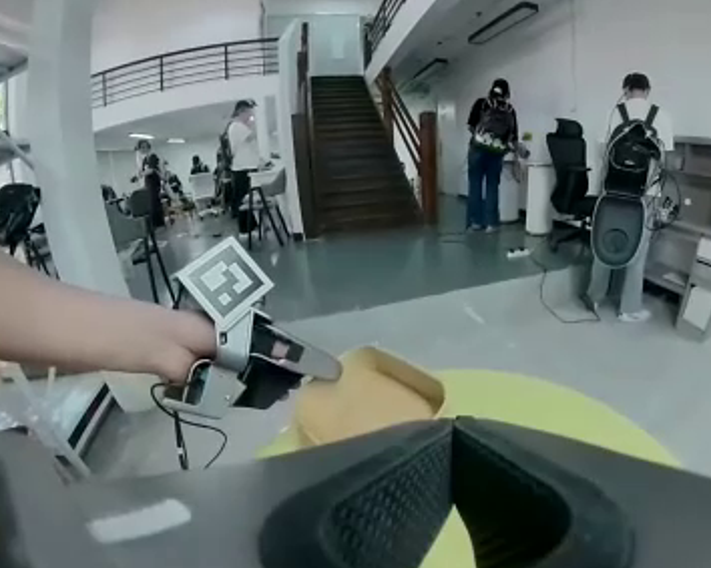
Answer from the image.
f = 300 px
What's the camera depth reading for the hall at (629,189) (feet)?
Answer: That's 4 feet.
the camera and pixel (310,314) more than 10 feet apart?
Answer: nope
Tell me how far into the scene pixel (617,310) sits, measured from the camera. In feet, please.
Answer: It's 5 feet away.
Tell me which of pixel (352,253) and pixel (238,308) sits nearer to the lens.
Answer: That's pixel (238,308).
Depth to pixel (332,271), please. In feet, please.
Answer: It's 8 feet away.
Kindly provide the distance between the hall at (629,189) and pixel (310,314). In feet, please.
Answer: Somewhere around 6 feet.
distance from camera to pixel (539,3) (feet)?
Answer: Depth: 7 feet.
